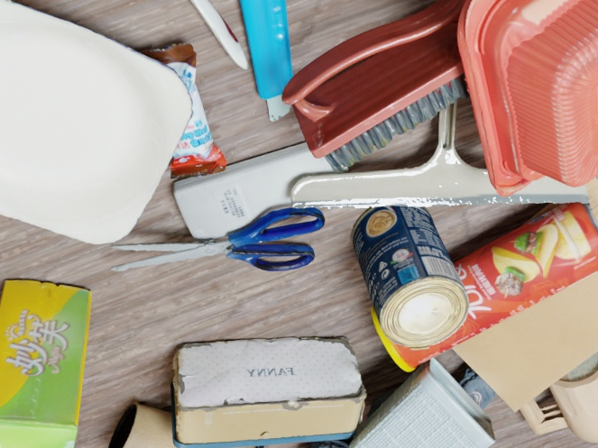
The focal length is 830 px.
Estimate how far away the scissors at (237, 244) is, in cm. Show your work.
Edges: (112, 248), (312, 247)
Real size across the view ~ 15.9 cm
Apparent size = sqrt((312 - 112)**2 + (248 - 247)**2) = 200 px
Depth = focal length * real size / apparent size = 830 * 15.9 / 200 = 66.0 cm
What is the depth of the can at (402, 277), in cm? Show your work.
Edges: (384, 206), (435, 344)
Real size across the view ~ 12.3 cm
Apparent size = sqrt((435 - 384)**2 + (344 - 206)**2) = 147 px
Depth = focal length * real size / apparent size = 830 * 12.3 / 147 = 69.4 cm
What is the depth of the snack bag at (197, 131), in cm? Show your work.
Edges: (170, 43), (201, 174)
Real size across the view ~ 9.7 cm
Apparent size = sqrt((201 - 170)**2 + (174 - 43)**2) = 135 px
Depth = focal length * real size / apparent size = 830 * 9.7 / 135 = 59.6 cm
